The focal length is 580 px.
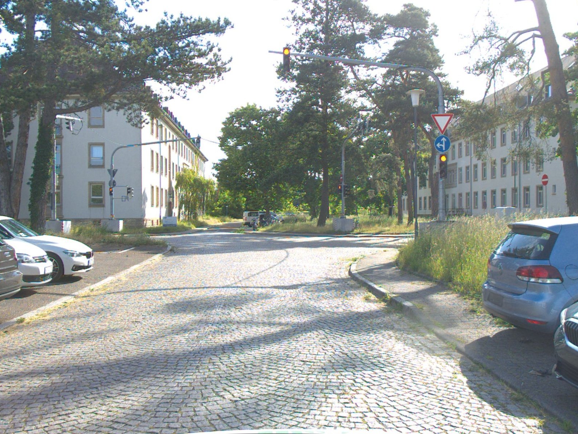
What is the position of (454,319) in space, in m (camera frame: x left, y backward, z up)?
(-2.42, -8.59, -1.42)

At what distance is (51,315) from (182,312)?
219 cm

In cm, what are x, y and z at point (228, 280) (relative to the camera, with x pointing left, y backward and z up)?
(139, -1327, -139)

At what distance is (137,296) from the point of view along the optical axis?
10.9m

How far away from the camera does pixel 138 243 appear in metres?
26.0

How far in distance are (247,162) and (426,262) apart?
53.2 m

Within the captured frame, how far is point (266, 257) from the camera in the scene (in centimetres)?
2015

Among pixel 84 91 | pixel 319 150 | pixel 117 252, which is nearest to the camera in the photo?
pixel 117 252

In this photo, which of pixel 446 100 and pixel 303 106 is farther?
pixel 303 106

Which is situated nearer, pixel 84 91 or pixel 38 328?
pixel 38 328

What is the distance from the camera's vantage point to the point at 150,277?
1427 centimetres

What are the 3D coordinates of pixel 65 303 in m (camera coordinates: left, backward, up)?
(4.10, -10.61, -1.51)

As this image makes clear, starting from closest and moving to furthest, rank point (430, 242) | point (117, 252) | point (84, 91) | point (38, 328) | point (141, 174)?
1. point (38, 328)
2. point (430, 242)
3. point (117, 252)
4. point (84, 91)
5. point (141, 174)

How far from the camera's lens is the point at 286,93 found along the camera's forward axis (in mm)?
51237

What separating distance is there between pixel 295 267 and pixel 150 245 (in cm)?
1091

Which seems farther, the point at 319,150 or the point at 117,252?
the point at 319,150

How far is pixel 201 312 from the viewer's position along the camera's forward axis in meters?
9.02

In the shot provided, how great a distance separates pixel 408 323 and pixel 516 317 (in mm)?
1970

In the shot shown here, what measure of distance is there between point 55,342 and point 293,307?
154 inches

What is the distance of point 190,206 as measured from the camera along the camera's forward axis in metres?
73.7

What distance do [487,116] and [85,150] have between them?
1564 inches

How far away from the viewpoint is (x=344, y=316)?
29.1 feet

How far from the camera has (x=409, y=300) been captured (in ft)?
32.1
